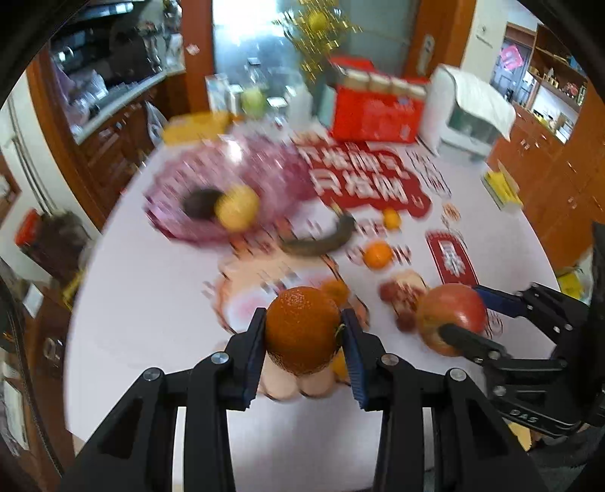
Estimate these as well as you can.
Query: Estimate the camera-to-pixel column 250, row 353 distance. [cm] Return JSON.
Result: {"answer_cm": 8.2}
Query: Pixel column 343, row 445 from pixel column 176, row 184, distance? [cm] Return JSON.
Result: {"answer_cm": 47.9}
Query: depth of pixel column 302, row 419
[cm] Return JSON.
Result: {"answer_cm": 22.3}
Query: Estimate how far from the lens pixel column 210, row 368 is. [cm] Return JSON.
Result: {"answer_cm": 6.8}
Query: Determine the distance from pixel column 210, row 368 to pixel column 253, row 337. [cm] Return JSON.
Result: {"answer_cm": 2.7}
